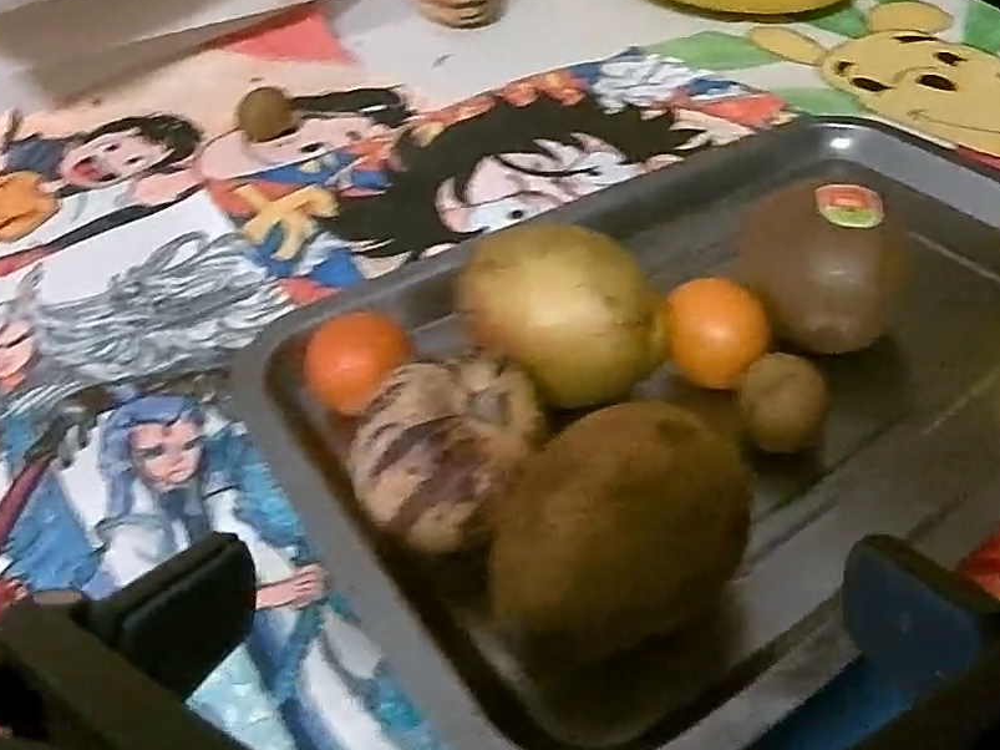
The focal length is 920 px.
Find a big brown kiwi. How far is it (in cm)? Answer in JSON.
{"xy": [623, 533], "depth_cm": 18.5}
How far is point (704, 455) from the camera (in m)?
0.20
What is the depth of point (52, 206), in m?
0.40
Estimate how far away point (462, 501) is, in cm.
21.1
